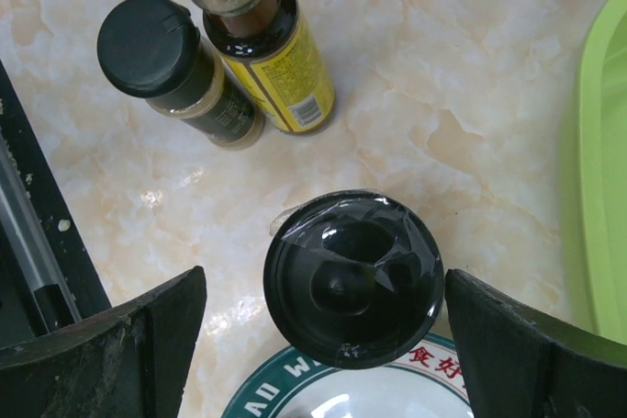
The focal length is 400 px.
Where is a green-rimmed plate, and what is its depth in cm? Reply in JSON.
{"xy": [398, 401], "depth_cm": 23.6}
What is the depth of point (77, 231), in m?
0.276
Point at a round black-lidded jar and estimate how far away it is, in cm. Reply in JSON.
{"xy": [161, 64], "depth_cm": 15.0}
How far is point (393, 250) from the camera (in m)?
0.130
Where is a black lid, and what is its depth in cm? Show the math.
Location: (352, 264)
Endpoints: (290, 216), (416, 342)
Size in pixels = √((416 - 290)² + (342 - 216)²) = 178 px
Physical size ≈ 6.0 cm
Depth = focal length × physical size / size in pixels = 400 × 6.0 / 178 = 13.5 cm
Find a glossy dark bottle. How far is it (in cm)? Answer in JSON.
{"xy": [258, 31], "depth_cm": 14.1}
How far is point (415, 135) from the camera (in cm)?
24.3
